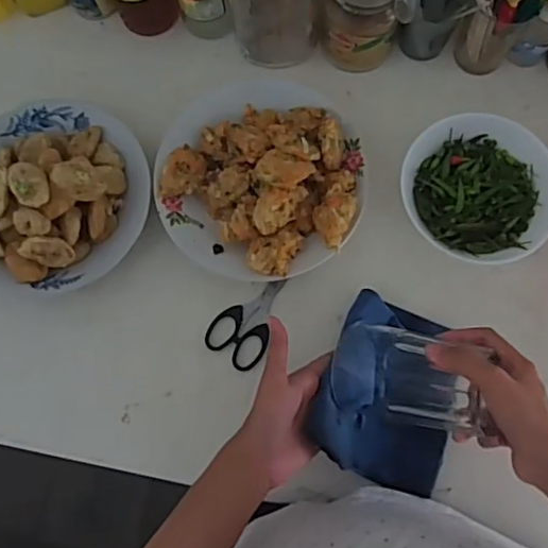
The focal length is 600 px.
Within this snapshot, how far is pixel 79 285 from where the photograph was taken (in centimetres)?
58.1

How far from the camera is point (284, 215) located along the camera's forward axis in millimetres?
553

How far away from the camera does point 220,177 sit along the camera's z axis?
0.57 m

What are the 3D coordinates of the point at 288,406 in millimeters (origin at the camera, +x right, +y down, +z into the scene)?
(11, 103, 487)

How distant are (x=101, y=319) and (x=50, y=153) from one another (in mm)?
170

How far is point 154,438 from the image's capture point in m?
0.58

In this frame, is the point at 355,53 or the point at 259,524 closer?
the point at 259,524

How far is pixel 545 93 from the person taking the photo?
62.3cm

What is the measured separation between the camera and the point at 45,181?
1.796ft

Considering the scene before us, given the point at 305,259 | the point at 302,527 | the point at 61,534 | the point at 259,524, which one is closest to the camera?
the point at 302,527

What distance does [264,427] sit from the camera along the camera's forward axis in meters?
0.47

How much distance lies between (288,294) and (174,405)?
14.9 centimetres

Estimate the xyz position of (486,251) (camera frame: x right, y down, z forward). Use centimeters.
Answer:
(19.9, -2.2, 56.6)

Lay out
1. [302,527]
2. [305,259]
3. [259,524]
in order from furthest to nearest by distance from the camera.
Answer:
[305,259], [259,524], [302,527]

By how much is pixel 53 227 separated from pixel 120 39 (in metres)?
0.24

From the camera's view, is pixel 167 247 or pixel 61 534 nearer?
pixel 167 247

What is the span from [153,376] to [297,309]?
0.15 metres

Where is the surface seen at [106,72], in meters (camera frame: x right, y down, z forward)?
(-0.193, -0.232, 0.677)

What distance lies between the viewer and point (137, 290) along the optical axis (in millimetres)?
588

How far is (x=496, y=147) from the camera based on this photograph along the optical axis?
58.9 centimetres

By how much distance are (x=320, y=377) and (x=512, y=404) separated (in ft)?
0.51

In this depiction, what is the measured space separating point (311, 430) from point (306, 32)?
1.256ft

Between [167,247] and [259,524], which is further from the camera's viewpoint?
[167,247]
